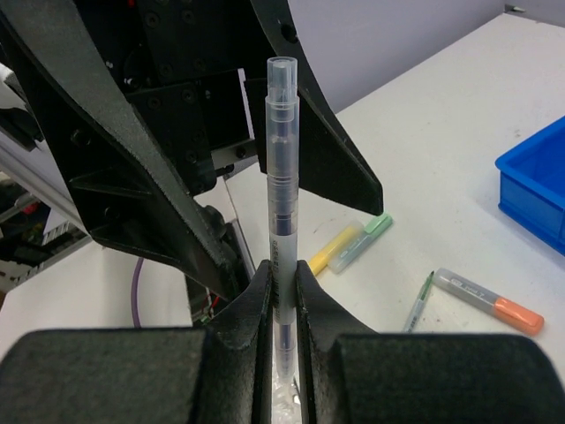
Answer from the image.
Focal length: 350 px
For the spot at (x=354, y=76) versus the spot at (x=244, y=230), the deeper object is the spot at (x=354, y=76).
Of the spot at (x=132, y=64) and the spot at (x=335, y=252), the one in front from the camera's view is the spot at (x=132, y=64).
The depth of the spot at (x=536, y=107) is 542mm.
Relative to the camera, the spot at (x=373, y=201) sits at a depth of 122mm.
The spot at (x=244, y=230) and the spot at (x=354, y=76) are 420mm apart.
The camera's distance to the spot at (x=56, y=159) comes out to 121mm.
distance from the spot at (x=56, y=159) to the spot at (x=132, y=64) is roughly 51mm
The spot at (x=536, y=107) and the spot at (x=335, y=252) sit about 394mm from each other.
